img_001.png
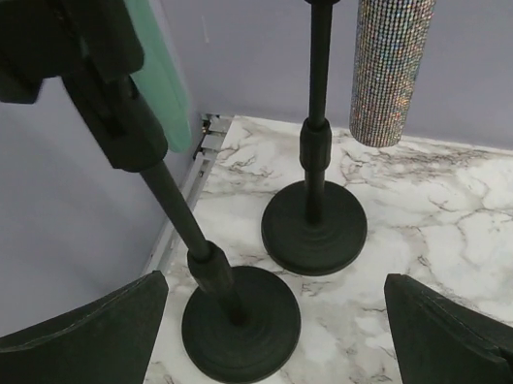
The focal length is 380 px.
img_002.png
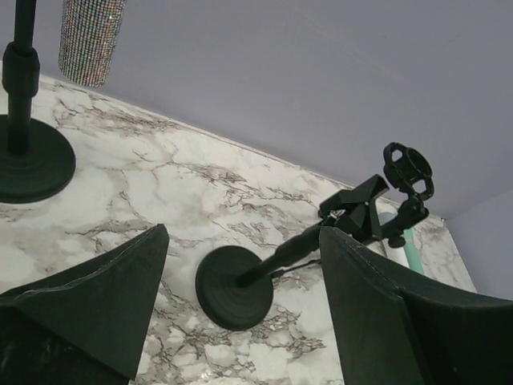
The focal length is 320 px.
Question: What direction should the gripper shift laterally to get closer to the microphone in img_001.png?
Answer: right

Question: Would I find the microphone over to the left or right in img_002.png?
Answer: left

